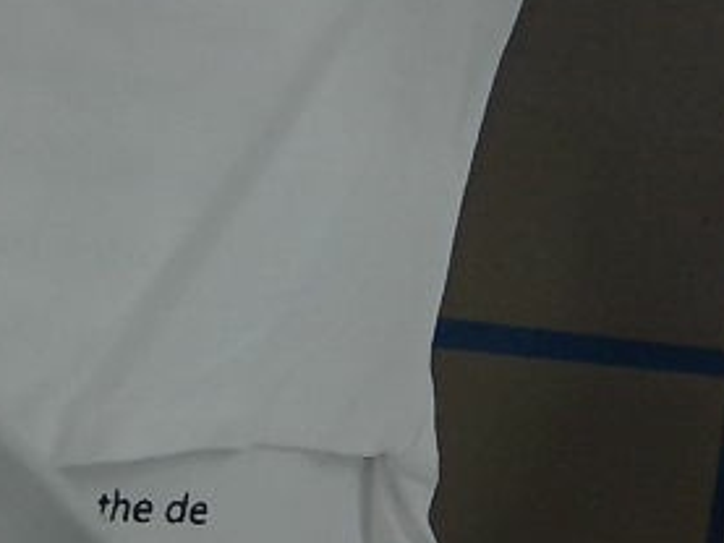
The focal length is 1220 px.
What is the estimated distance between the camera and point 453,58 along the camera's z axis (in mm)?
384

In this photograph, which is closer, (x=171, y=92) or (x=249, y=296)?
(x=171, y=92)

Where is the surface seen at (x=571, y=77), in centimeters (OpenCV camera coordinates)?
(6.9, -6.5, 41.7)

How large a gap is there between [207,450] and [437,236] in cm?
9.9

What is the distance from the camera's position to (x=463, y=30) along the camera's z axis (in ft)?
1.26

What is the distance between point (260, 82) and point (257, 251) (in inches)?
1.89

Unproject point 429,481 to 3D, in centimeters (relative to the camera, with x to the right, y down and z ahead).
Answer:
(2.0, 6.5, 38.1)

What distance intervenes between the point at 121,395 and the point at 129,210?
50 mm

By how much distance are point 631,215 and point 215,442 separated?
0.589 feet

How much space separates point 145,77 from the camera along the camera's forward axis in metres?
0.32

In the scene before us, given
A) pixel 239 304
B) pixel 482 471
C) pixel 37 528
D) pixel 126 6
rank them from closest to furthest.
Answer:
pixel 37 528 → pixel 126 6 → pixel 239 304 → pixel 482 471

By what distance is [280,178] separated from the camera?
0.35 metres

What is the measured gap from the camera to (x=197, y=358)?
0.34 metres

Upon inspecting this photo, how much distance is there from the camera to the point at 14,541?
0.21 m

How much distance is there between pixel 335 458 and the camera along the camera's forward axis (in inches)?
14.72

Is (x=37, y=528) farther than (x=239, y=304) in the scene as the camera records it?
No

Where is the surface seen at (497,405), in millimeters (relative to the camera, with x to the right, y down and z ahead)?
(44, 45, 413)

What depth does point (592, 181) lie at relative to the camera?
428mm

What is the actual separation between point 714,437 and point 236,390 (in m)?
0.22

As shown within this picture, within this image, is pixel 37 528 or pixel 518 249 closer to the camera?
pixel 37 528

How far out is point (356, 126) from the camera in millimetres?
364

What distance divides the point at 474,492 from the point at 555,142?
12.0 centimetres

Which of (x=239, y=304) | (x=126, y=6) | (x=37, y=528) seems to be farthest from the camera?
(x=239, y=304)
